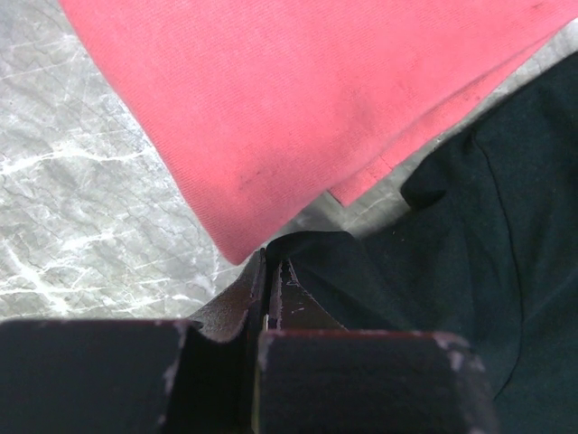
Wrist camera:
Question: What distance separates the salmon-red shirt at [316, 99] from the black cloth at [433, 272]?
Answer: about 5 inches

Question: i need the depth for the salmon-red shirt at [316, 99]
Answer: about 4 inches

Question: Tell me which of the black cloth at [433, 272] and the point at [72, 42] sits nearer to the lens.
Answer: the point at [72, 42]

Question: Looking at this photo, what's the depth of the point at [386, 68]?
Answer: about 4 inches

